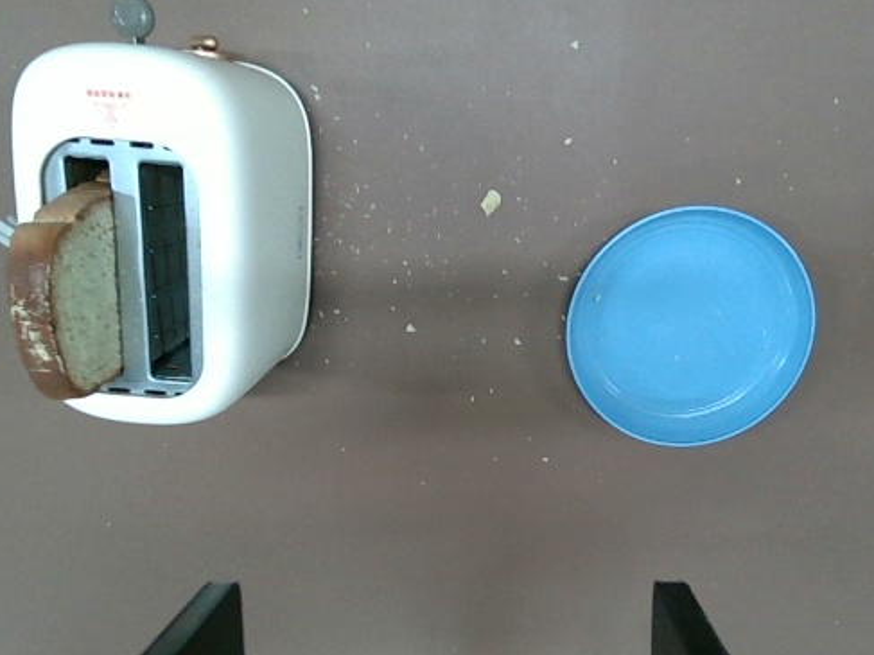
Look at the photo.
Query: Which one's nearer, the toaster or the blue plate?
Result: Pretty sure it's the toaster.
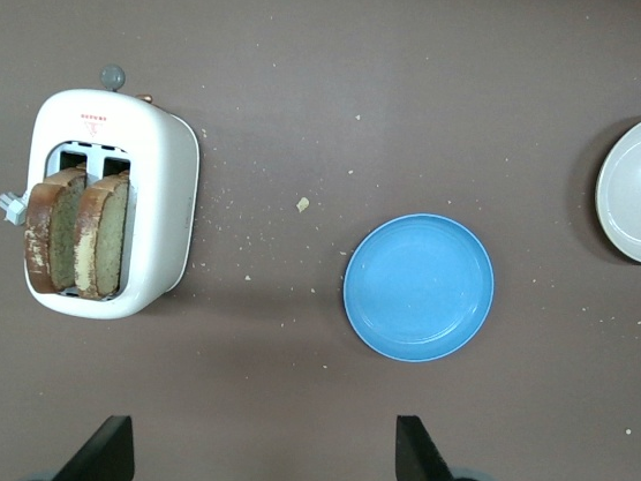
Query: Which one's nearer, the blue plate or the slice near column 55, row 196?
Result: Pretty sure it's the slice.
